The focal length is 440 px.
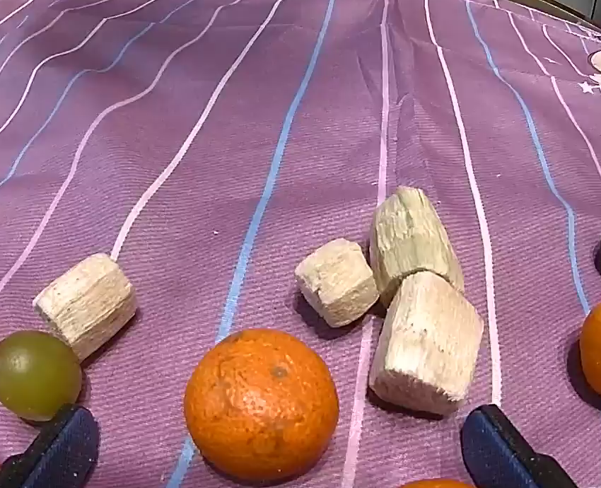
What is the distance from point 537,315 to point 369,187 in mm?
79

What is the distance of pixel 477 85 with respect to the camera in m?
0.24

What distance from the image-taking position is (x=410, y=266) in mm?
113

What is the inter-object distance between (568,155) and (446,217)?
10.4 centimetres

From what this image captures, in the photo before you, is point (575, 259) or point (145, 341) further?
point (575, 259)

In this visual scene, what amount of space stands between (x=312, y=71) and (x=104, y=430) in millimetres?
204

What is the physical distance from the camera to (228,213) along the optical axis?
0.509ft

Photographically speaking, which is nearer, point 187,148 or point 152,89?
point 187,148

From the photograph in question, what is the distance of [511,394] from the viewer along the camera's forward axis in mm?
113

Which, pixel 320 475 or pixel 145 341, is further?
pixel 145 341

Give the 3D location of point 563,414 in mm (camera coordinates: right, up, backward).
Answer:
(82, -50, -108)

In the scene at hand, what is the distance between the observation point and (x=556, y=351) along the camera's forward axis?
0.12 metres

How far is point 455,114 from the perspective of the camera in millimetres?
208

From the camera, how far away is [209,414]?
0.08 meters

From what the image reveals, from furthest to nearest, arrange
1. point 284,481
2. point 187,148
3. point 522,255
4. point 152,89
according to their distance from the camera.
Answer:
point 152,89
point 187,148
point 522,255
point 284,481

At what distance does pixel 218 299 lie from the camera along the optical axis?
0.13 meters

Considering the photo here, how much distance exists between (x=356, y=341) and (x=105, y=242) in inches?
3.66

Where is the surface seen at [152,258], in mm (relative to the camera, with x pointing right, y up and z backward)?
(-50, -4, -141)

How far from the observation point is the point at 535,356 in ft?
0.40

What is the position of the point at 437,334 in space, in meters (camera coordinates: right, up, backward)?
(0.033, -0.021, -0.100)

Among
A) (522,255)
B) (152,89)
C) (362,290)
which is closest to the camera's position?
(362,290)

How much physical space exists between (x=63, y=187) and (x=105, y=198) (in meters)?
0.02

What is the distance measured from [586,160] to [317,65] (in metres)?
0.16
